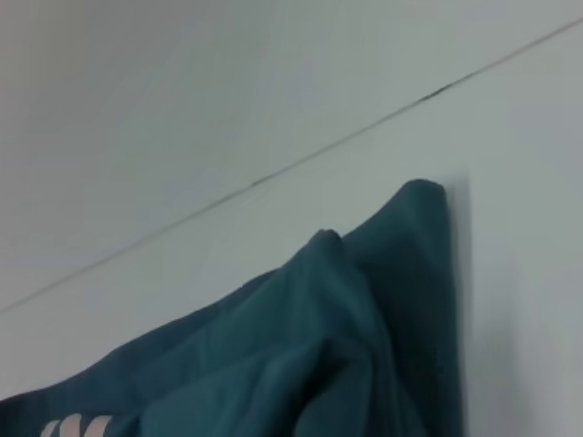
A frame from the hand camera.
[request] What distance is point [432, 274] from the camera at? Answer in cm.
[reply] 36.4 cm
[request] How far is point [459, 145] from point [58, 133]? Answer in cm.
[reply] 41.4 cm
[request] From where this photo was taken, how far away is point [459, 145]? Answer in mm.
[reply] 400 mm
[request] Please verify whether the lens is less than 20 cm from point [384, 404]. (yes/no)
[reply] no
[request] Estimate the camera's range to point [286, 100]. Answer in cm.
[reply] 51.8 cm
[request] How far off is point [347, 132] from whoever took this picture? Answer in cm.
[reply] 46.3 cm
